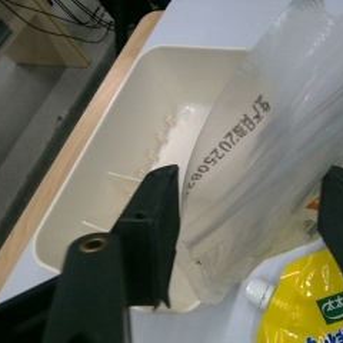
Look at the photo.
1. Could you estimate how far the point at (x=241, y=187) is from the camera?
Its depth is about 11.3 cm.
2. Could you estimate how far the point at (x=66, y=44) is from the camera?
Looks like 152.4 cm.
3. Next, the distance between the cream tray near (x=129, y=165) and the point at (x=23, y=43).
Just about 163.3 cm.
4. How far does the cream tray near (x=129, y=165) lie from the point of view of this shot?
Close to 33.7 cm.
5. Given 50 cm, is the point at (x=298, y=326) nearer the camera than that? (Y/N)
Y
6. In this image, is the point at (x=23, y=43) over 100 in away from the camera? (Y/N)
N
